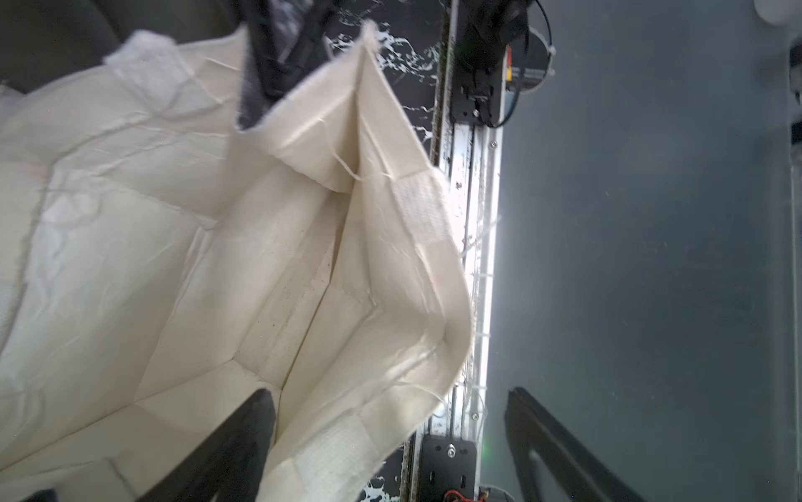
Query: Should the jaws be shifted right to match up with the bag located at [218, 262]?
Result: no
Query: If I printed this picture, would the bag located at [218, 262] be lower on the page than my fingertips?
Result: no
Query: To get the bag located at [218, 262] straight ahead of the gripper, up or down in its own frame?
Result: down
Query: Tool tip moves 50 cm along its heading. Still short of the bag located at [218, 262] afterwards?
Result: no
